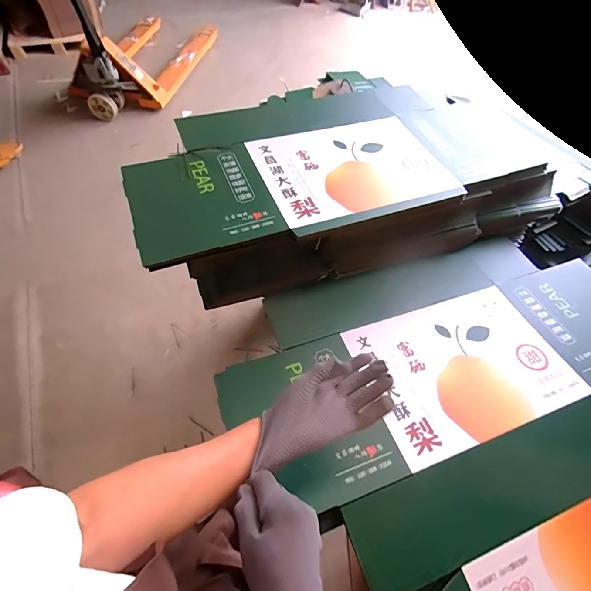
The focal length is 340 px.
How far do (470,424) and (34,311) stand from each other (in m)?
1.85

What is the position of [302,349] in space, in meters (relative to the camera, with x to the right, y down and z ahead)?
(0.015, 0.111, 0.702)

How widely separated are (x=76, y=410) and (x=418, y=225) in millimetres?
1414

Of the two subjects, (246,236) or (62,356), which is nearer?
(246,236)

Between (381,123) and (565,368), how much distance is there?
693 mm

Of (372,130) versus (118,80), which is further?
(118,80)

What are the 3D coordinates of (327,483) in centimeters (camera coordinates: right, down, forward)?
(5.3, 30.7, 55.9)

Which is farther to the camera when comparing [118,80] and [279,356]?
[118,80]

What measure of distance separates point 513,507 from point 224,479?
47.5 cm

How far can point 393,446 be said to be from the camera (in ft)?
1.96

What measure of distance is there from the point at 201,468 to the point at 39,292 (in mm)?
1753

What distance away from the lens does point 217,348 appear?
153.0cm

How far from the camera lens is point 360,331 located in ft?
2.43

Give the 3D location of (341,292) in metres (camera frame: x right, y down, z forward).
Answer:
(0.107, -0.007, 0.794)

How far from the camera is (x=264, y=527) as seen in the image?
32.7 centimetres

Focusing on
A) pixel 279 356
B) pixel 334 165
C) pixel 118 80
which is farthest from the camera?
pixel 118 80

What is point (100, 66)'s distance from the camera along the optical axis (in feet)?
6.84

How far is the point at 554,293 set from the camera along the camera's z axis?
2.696ft

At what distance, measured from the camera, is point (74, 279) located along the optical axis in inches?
68.65

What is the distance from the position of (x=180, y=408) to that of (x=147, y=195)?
0.96 metres

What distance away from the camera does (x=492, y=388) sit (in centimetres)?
66.9

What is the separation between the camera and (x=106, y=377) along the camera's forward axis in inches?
57.31

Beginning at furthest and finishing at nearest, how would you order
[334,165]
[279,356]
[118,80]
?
[118,80]
[334,165]
[279,356]
